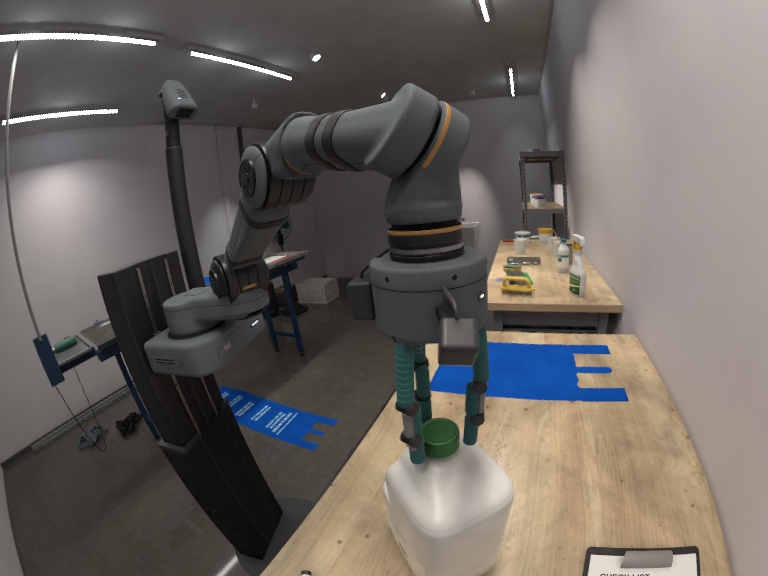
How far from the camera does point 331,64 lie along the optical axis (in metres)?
2.375

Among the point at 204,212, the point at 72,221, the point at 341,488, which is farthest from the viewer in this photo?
the point at 204,212

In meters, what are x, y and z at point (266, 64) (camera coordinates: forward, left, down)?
(2.086, 0.986, -1.876)

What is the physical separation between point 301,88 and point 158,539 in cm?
393.5

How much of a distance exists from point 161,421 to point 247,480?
0.416 meters

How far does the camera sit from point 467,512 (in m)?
0.264

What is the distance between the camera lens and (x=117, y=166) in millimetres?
2287

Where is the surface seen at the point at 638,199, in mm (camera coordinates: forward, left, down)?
(856, -914, -318)

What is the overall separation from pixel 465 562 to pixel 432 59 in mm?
3357

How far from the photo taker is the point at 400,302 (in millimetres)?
235

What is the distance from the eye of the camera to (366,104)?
3.862 m

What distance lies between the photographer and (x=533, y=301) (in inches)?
49.87

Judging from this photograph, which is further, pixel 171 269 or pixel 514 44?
pixel 514 44

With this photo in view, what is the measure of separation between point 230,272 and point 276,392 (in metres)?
2.133

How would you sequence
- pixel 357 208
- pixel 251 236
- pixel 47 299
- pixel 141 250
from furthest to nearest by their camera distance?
pixel 357 208
pixel 141 250
pixel 47 299
pixel 251 236

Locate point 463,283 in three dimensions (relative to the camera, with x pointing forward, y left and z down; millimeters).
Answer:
(227, -58, -3)

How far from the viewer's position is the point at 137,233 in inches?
102.98

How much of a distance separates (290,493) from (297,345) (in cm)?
166.2

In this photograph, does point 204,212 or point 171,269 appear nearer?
point 171,269

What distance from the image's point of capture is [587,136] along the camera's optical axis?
145.9 cm

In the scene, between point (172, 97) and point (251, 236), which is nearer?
point (251, 236)

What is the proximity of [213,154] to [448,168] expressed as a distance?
4257 millimetres

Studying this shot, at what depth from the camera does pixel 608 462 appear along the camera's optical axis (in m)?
0.475
